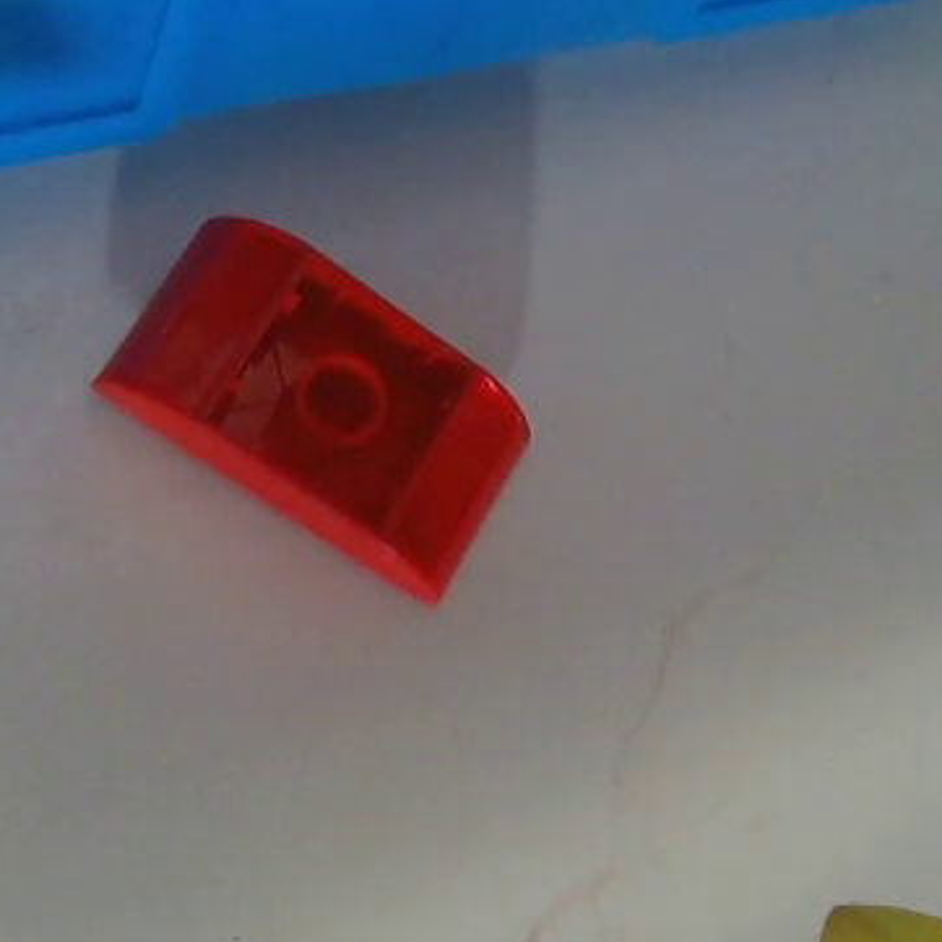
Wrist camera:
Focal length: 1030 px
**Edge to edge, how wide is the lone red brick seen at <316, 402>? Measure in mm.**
34 millimeters

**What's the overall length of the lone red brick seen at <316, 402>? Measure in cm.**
5.9 centimeters

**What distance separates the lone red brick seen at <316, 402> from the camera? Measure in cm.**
14.7 centimeters

